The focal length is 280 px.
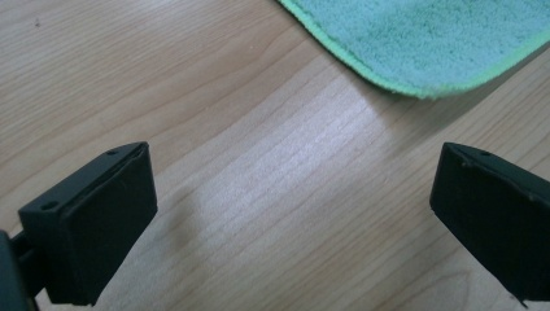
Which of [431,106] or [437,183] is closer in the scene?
[437,183]

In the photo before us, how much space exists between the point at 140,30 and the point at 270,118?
0.085 metres

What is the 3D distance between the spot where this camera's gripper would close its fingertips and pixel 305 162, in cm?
0.5

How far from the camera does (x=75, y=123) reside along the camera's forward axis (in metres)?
0.123

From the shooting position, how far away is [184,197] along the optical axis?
11.1 centimetres

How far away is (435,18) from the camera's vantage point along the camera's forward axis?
5.61 inches

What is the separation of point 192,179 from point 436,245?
0.317ft

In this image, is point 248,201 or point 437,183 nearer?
point 437,183

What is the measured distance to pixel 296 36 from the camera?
0.465 ft

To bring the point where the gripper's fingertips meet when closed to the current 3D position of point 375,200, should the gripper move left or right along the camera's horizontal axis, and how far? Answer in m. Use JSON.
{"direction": "right", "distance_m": 0.029}

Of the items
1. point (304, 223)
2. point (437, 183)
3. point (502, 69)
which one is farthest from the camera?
point (502, 69)

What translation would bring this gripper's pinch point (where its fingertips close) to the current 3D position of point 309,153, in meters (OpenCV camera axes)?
(0.004, -0.003, 0.006)

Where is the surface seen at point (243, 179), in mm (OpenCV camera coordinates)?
(-13, 10, 113)

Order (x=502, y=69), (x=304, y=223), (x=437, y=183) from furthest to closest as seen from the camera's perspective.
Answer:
(x=502, y=69) > (x=304, y=223) > (x=437, y=183)

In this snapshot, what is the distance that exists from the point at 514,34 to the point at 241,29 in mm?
137

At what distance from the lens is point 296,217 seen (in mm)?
108

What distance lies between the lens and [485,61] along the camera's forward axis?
134mm

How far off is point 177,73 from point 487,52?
0.150 m

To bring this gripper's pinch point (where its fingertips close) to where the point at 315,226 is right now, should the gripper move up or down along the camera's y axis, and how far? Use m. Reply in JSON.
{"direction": "down", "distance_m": 0.025}

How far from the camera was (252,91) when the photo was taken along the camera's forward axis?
0.424 ft

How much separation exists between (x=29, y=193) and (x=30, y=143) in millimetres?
23

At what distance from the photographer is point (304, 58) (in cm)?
13.7

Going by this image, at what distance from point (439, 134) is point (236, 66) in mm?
96

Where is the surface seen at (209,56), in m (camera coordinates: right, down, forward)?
(-0.032, -0.049, 0.137)

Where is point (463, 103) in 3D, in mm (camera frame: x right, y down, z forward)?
(86, -24, 127)

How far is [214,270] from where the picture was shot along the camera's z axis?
0.101m

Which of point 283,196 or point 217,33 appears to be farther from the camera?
point 217,33
